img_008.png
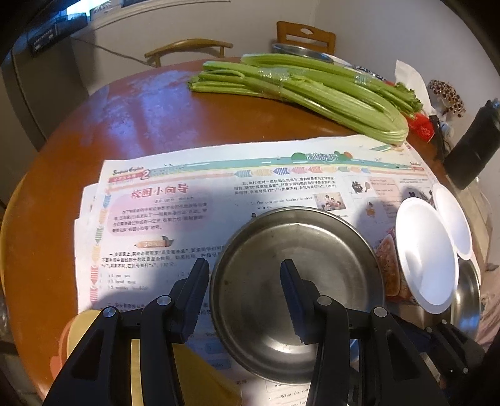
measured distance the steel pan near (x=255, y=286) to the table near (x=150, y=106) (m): 0.32
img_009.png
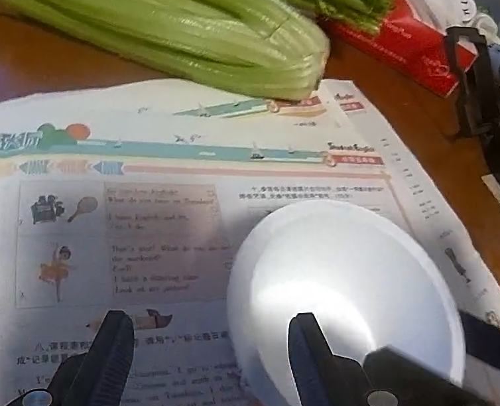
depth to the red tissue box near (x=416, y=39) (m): 0.37
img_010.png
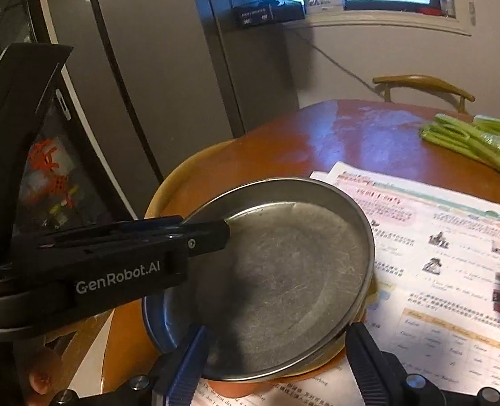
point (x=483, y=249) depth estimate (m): 0.21
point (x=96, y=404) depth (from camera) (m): 0.06
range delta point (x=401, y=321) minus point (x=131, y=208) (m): -1.44
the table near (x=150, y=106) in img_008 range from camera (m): 0.26
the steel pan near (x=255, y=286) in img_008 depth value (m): 0.14
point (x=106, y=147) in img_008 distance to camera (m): 0.21
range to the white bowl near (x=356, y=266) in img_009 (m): 0.18
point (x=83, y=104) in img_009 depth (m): 0.23
